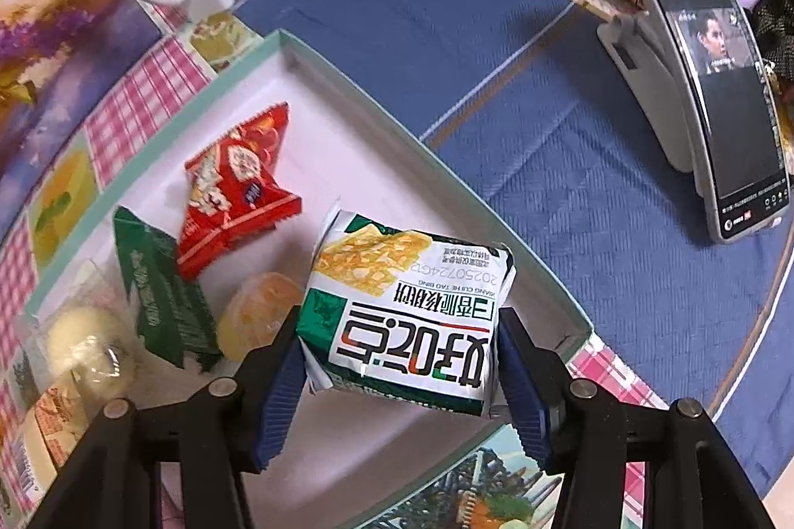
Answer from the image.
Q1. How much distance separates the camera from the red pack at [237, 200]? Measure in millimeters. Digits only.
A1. 159

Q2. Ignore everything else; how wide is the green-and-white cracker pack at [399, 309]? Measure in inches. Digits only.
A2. 2.2

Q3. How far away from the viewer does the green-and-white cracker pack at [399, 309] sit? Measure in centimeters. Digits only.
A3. 10.6

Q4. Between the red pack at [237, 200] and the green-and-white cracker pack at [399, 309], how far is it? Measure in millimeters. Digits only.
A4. 95

